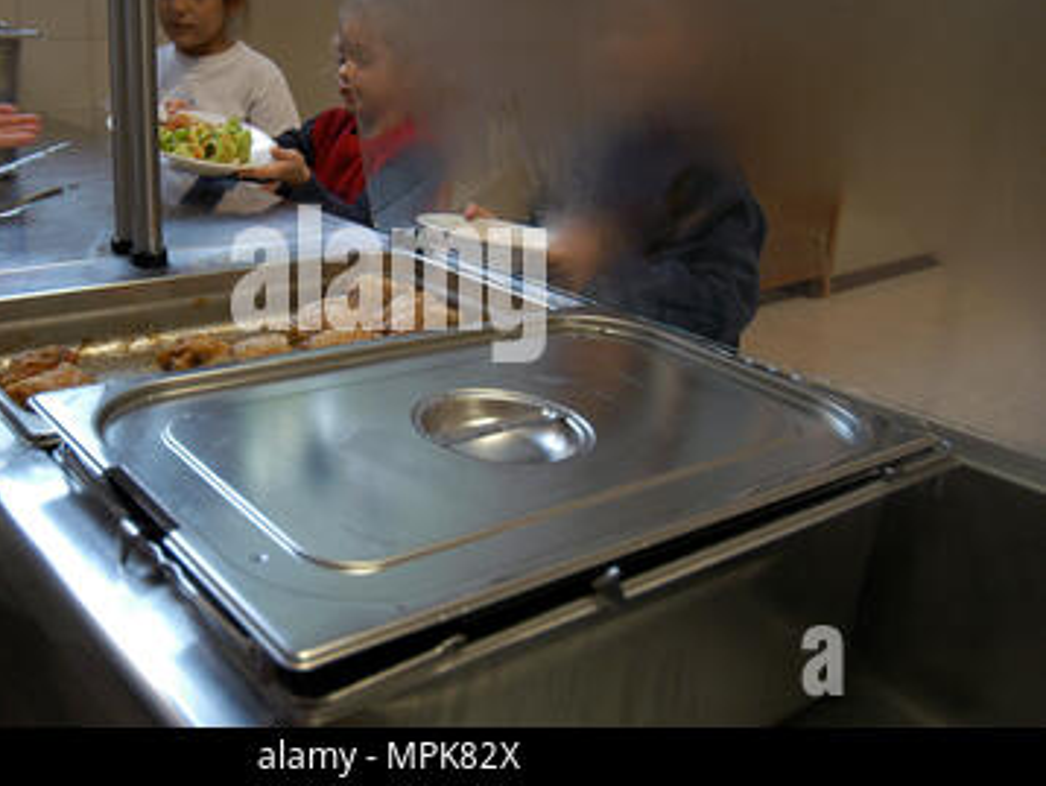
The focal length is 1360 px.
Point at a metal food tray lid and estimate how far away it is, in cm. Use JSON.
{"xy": [448, 471], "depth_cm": 79.0}
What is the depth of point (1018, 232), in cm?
76.4
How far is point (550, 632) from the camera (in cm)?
68.8
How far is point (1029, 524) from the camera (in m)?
0.829
